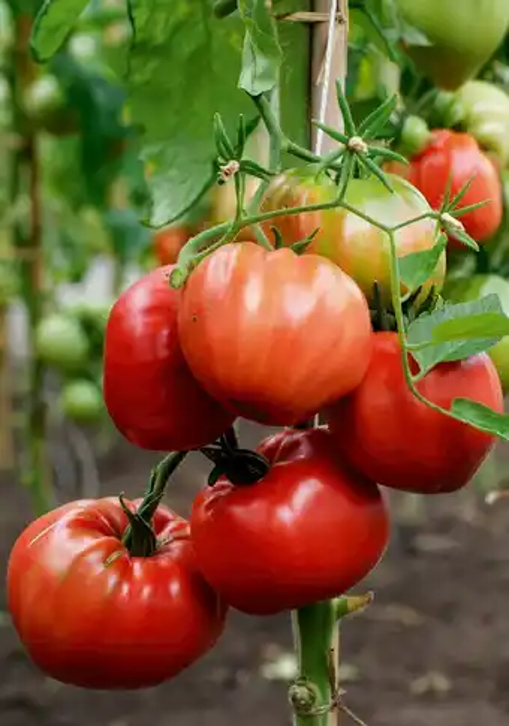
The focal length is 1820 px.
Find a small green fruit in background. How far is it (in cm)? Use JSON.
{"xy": [62, 342], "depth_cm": 146.1}
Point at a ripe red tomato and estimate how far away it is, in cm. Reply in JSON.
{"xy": [110, 598], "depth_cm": 80.4}
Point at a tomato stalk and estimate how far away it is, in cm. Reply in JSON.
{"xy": [148, 506], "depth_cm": 81.1}
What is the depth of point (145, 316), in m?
0.761
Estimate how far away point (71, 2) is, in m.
0.867
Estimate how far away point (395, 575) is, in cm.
159.8
